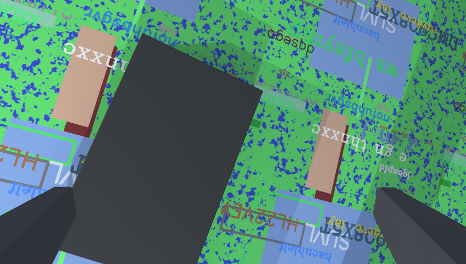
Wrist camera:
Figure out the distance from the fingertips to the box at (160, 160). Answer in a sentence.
The distance from the fingertips to the box is 7.2 inches.
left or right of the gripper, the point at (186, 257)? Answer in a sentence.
To center on the point at (186, 257), the arm must translate left.
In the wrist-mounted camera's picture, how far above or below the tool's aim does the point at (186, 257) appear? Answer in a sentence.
In the gripper frame, the vertical correction needed to align with the point at (186, 257) is 5.6 inches down.
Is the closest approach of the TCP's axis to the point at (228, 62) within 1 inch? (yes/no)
yes
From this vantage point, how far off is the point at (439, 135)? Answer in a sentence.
Relative to the camera, the point at (439, 135) sits at a depth of 16.1 inches.
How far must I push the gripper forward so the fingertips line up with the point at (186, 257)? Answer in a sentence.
In the gripper's forward direction, the gap from the tips to the point at (186, 257) measures 5.2 inches.
